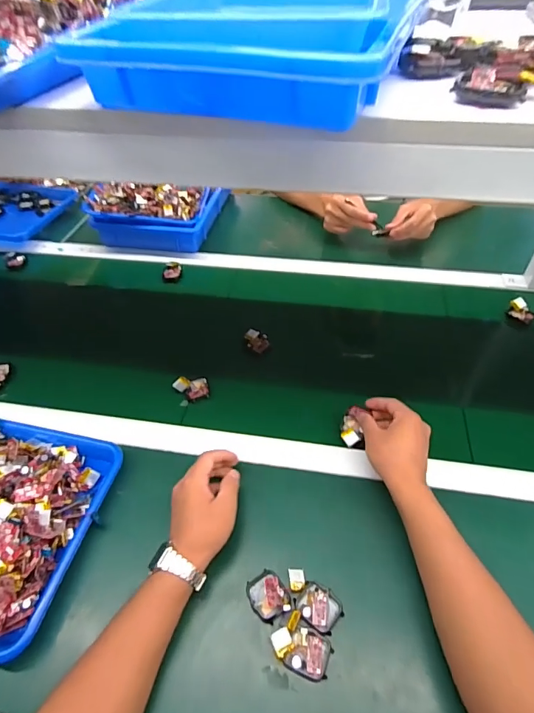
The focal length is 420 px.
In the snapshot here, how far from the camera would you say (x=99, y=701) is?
0.366 metres

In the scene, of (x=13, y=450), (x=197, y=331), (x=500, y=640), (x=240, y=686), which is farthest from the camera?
(x=197, y=331)

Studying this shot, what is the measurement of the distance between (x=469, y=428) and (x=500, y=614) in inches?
10.43

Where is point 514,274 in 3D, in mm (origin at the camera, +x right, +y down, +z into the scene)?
(480, -159, 821)

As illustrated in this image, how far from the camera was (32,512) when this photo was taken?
1.583 feet

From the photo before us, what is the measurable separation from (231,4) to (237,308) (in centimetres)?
52.6

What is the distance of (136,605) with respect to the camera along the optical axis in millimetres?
409

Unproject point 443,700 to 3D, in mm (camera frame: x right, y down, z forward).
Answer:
(160, 312, 384)

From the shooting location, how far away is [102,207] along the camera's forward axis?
2.814 feet

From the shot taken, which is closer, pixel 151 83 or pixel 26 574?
pixel 151 83

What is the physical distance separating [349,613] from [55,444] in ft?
1.402

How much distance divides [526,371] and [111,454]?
3.019ft

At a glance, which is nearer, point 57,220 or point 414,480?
point 414,480

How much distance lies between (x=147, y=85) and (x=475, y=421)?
22.18 inches

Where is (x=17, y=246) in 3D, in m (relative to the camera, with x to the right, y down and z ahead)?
(-0.535, -0.235, 0.907)

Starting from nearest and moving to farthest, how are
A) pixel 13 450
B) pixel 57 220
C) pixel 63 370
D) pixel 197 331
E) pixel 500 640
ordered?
pixel 500 640, pixel 13 450, pixel 63 370, pixel 197 331, pixel 57 220

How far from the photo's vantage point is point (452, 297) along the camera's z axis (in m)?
0.772

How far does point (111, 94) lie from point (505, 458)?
593 millimetres

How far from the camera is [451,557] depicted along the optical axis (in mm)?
419

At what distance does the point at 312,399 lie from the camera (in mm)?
648

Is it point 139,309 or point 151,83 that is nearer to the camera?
point 151,83

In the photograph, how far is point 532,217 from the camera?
797mm

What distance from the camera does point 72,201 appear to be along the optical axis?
100.1 centimetres
